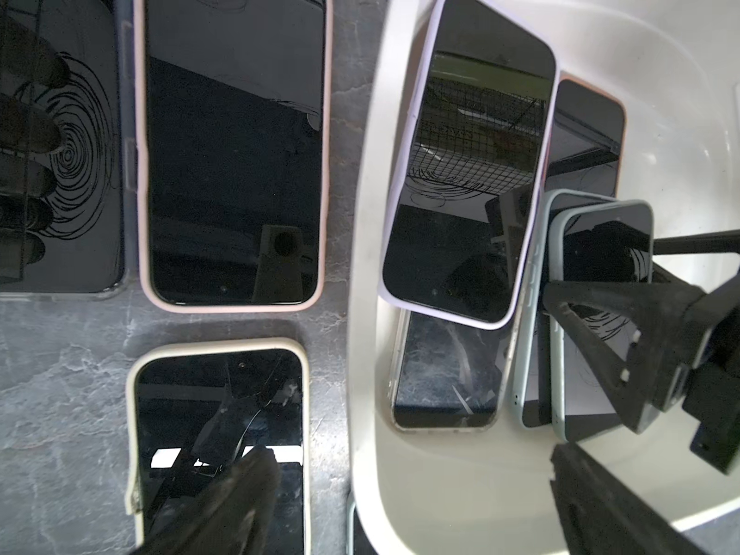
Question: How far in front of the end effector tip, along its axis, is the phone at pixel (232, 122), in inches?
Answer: 4 inches

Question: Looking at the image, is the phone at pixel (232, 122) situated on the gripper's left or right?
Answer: Left

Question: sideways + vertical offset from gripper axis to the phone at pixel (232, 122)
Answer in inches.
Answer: 3 inches left / 3 inches up

